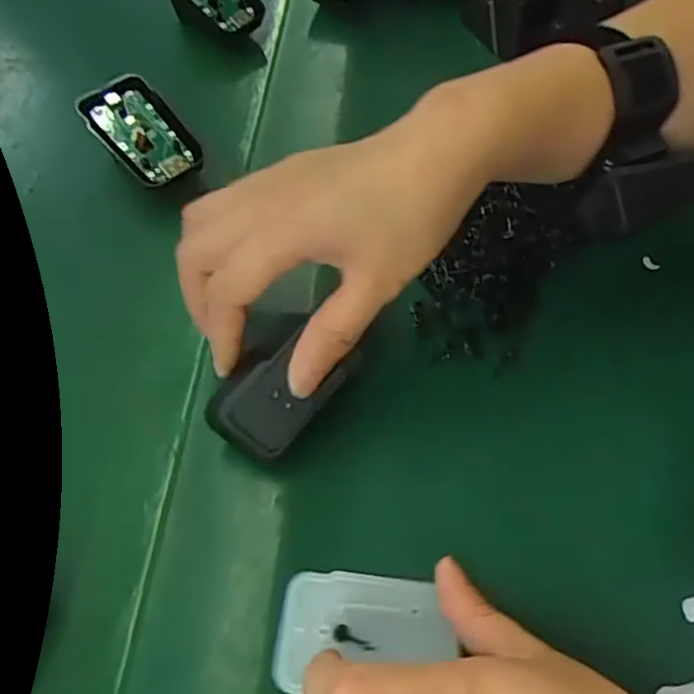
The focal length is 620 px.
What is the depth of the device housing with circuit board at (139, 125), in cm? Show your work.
Edges: (102, 87), (179, 179)
Actual size ≈ 7.0 cm
Size in the image = √((179 − 102)² + (179 − 87)²) = 120 px
Depth = focal length × actual size ÷ size in the image = 620 × 7.0 ÷ 120 = 36.2 cm
